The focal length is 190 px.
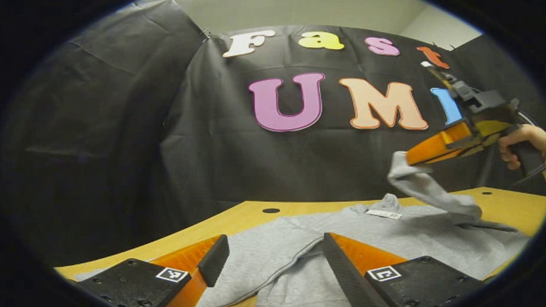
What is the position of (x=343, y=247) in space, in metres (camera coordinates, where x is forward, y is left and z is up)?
(0.105, -0.048, -0.072)

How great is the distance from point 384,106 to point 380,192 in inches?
14.94

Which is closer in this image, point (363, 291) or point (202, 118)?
point (363, 291)

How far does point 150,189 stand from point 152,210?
0.327 ft

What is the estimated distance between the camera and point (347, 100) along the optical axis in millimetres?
643

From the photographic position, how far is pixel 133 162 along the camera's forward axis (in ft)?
1.664

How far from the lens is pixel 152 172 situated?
0.620m

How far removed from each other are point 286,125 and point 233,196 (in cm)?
36.6

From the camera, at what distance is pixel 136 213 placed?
507mm

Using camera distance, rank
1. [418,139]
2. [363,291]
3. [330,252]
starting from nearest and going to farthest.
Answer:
[363,291] < [330,252] < [418,139]

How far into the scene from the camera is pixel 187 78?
2.344 ft

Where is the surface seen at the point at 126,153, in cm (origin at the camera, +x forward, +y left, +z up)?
(47.1, 47.2, 1.1)

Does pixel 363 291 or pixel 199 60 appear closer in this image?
pixel 363 291

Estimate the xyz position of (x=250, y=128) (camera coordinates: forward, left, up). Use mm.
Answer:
(695, 83, 107)

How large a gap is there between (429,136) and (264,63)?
764 millimetres

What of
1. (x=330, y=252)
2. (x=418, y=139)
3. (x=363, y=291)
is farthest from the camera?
(x=418, y=139)

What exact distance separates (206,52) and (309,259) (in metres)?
0.981

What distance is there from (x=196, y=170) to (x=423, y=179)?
2.329 feet

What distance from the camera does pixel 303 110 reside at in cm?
66.0

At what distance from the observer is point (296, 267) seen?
0.580 feet

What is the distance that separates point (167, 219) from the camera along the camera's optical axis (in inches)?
25.62

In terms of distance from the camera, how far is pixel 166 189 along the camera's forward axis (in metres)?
0.660
